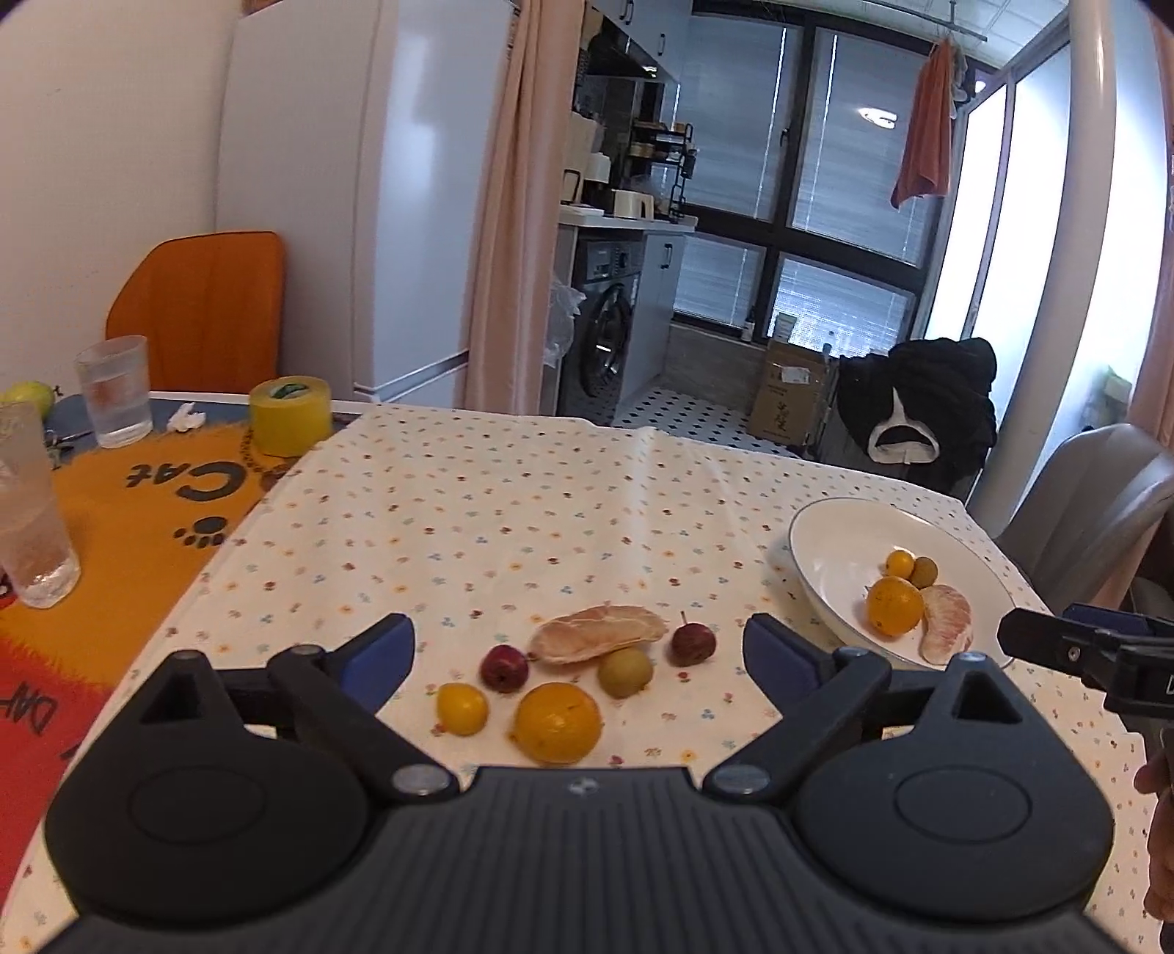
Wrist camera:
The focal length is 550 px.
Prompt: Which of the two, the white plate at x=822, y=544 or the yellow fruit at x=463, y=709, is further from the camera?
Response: The white plate.

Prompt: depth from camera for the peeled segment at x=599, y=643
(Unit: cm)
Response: 27.8 centimeters.

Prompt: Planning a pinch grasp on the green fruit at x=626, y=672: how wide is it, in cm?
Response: 3.0 centimeters.

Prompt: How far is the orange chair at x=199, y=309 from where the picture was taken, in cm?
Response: 84.9 centimeters.

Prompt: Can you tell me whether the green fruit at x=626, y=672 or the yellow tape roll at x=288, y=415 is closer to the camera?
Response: The green fruit.

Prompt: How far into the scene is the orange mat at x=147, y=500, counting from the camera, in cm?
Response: 35.1 centimeters.

